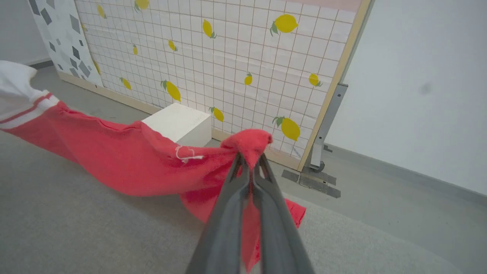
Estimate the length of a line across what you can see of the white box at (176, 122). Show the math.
True span ~ 28.0 cm
Edge pixels: (152, 114), (211, 134)
Apparent span = sqrt((211 - 152)**2 + (134 - 114)**2) = 62 px
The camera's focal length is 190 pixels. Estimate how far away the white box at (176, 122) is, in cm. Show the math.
Distance from the camera = focal length * true span / apparent span = 190 * 28.0 / 62 = 85.8 cm
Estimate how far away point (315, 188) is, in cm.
75.6
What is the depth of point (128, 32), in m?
0.836
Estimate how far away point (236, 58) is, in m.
0.691
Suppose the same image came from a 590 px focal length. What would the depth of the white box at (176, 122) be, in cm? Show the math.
Distance from the camera = focal length * true span / apparent span = 590 * 28.0 / 62 = 266.5 cm
